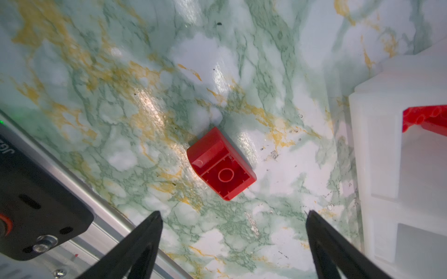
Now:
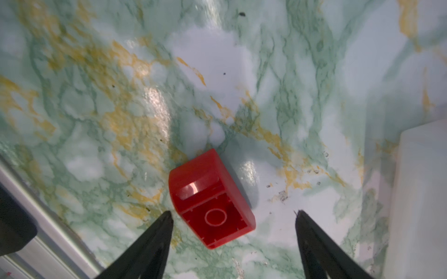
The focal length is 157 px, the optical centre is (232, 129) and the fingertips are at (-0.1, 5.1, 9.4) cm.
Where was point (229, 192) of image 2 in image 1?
[232, 154]
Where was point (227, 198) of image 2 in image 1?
[231, 158]
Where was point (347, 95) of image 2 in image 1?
[307, 68]
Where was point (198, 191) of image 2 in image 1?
[210, 158]
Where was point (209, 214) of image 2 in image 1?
[220, 173]
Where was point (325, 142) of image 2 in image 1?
[298, 107]
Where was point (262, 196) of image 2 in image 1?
[258, 158]
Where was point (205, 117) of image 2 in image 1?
[205, 104]
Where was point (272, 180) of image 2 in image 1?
[263, 144]
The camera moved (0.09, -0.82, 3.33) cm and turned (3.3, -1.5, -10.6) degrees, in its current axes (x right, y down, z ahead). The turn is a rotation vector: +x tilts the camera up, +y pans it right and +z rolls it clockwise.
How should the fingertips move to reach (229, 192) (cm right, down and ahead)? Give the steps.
Match in image 1: (232, 154)
Lens distortion: small
Without the rotation = (232, 154) rotated by (-3.3, 1.5, 10.6) degrees = (231, 163)
Parallax in y = 163 − 192 = -29 px
Pixels from centre = 163 − 129 = 34 px
Depth = (focal length × move down − pixels from centre × move ahead) ÷ parallax = (157 × (-0.82) − 34 × 3.33) ÷ (-29) = (-128.74 − 113.22) ÷ (-29) = -241.96 ÷ (-29) = 8.3 cm
Right of the camera ≈ -0.2 cm
Down from the camera ≈ 3.1 cm
From the fingertips = (right, down, depth) − fingertips = (-0.2, 3.1, 8.3) − (-0.1, 5.1, 9.4) = (-0.1, -2.0, -1.1) cm
Between the fingers? no
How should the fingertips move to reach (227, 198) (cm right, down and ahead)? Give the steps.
Match in image 1: (231, 158)
Lens distortion: small
Without the rotation = (231, 158) rotated by (-3.3, 1.5, 10.6) degrees = (229, 167)
Parallax in y = 167 − 198 = -31 px
Pixels from centre = 167 − 129 = 38 px
Depth = (focal length × move down − pixels from centre × move ahead) ÷ parallax = (157 × (-0.82) − 38 × 3.33) ÷ (-31) = (-128.74 − 126.54) ÷ (-31) = -255.28 ÷ (-31) = 8.2 cm
Right of the camera ≈ -0.3 cm
Down from the camera ≈ 3.4 cm
From the fingertips = (right, down, depth) − fingertips = (-0.3, 3.4, 8.2) − (-0.1, 5.1, 9.4) = (-0.2, -1.7, -1.2) cm
Between the fingers? no
